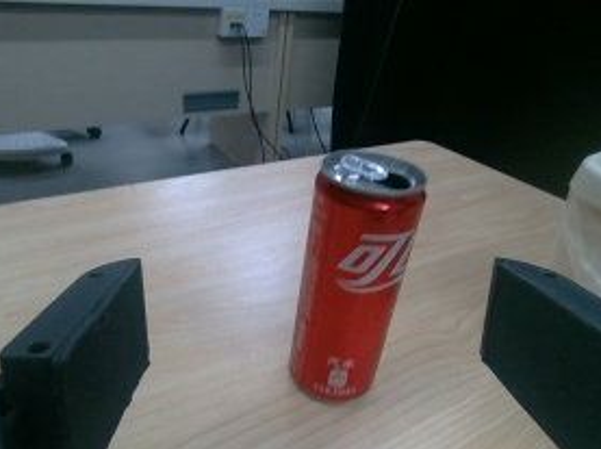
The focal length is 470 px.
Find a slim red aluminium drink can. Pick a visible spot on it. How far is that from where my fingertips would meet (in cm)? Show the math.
Where the fingertips would meet: pixel (307, 291), depth ~ 11.4 cm
Slim red aluminium drink can: pixel (354, 285), depth ~ 24.2 cm
Ahead = object depth - fingertip depth = 24.2 - 11.4 = 12.8 cm
Right of the fingertips ~ 3.5 cm
Down from the fingertips ~ 0.5 cm
Distance = sqrt(ahead**2 + right**2 + down**2) = sqrt(12.8**2 + 3.5**2 + 0.5**2) = 13.3 cm
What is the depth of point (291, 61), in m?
1.723
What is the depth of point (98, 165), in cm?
202.5
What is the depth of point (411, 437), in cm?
27.9
